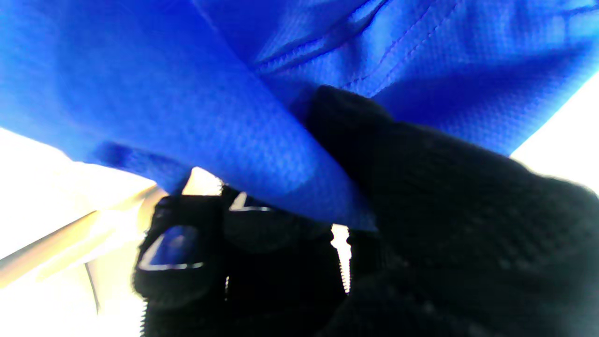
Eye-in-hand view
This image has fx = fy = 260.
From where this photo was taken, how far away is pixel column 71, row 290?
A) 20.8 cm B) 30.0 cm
B
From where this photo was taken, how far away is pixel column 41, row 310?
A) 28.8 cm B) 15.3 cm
A
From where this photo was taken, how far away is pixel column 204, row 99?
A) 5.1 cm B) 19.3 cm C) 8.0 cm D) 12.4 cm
C
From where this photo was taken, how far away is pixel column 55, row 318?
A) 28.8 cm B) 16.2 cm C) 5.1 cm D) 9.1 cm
A
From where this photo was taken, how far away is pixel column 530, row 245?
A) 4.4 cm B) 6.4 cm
A
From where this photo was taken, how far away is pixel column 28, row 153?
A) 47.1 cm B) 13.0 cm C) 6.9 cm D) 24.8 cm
D
